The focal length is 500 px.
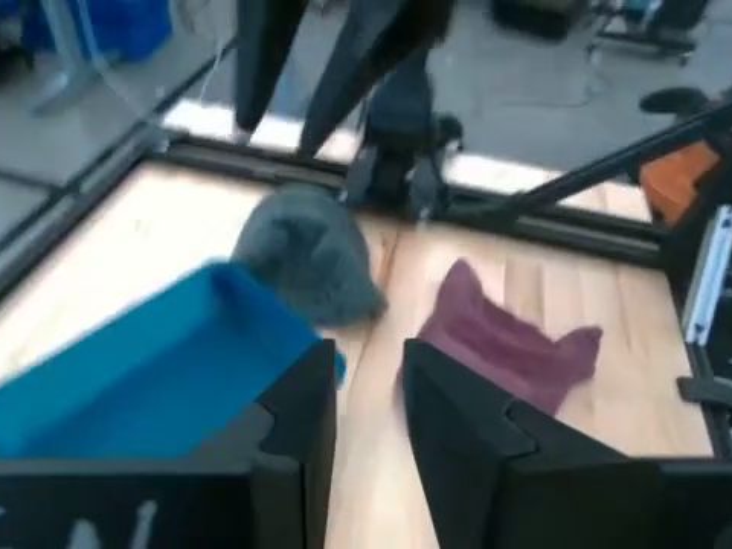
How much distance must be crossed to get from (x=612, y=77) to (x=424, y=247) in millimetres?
3219

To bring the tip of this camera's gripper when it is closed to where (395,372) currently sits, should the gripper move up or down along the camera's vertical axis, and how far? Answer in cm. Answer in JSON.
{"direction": "down", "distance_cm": 7.7}

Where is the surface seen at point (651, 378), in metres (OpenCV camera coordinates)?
(0.288, 0.106, 0.520)

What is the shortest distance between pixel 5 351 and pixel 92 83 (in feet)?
9.055

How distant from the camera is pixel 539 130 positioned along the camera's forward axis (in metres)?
2.661

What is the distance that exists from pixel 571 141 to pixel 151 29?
2510mm

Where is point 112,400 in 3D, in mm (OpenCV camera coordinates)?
(-236, 117, 438)

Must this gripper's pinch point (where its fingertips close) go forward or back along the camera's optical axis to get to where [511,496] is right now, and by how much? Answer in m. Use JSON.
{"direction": "back", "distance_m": 0.052}

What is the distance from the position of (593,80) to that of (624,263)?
2991 mm

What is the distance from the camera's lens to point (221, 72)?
288.3cm

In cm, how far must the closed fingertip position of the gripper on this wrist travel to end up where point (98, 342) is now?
39.5

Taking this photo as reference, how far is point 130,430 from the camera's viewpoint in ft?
1.378

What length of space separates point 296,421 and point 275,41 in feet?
0.533

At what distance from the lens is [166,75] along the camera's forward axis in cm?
279.5

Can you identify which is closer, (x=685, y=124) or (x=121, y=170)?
(x=685, y=124)

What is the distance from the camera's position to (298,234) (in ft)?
1.814

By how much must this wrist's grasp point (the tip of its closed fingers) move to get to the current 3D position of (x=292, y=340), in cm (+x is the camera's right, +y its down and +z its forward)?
(-7.2, 4.3, 35.6)

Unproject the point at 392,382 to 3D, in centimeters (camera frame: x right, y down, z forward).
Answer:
(2.5, 10.5, 48.4)

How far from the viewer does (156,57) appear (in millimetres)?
2945

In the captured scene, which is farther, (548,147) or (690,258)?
(548,147)

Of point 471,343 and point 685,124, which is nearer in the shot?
point 471,343

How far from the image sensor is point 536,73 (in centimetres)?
315.7

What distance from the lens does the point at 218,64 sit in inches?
115.88

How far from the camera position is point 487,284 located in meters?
0.591

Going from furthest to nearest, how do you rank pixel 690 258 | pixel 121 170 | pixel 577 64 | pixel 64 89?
pixel 577 64
pixel 64 89
pixel 121 170
pixel 690 258

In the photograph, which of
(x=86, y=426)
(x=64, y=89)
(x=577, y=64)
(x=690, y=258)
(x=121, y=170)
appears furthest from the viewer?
(x=577, y=64)

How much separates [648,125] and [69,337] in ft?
10.109
